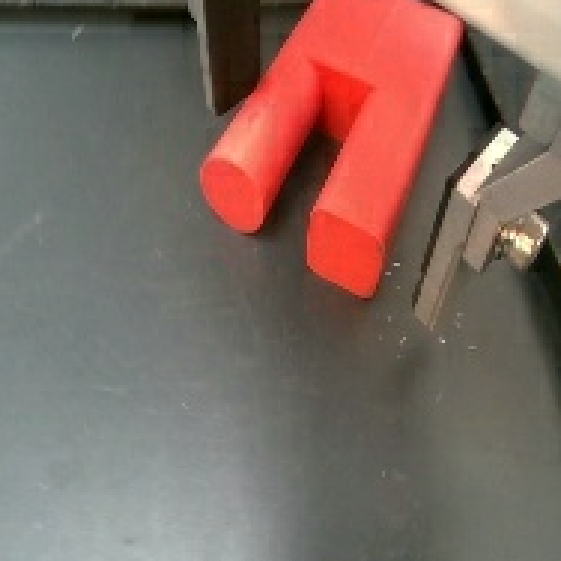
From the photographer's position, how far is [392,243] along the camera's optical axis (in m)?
0.151

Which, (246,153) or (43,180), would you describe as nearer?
(246,153)

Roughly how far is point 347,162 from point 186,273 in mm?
58

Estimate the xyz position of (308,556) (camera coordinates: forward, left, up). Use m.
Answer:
(0.117, -0.007, -0.052)

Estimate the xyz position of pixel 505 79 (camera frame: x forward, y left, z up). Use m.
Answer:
(0.184, -0.091, 0.061)

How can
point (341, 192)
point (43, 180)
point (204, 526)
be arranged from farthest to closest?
point (43, 180)
point (341, 192)
point (204, 526)

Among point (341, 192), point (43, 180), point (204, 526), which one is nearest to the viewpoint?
point (204, 526)

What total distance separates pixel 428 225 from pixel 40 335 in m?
0.131

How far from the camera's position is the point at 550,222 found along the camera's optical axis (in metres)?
0.153

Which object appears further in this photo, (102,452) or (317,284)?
(317,284)

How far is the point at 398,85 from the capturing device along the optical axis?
0.538 feet

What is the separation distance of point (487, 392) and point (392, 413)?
30mm

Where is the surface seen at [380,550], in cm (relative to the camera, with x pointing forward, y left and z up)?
(11.8, -2.5, -5.1)

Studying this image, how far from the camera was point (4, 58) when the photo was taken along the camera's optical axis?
20.2cm

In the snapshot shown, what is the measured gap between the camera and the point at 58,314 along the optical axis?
14.6cm

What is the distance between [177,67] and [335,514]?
0.503ft

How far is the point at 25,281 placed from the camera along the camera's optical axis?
151 mm

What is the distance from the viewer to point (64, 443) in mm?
128

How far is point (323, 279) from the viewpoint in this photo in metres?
0.155

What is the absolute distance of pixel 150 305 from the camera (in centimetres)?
14.8

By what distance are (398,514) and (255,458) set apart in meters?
0.039

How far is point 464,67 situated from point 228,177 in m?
0.128

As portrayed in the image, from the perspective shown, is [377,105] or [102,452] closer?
[102,452]
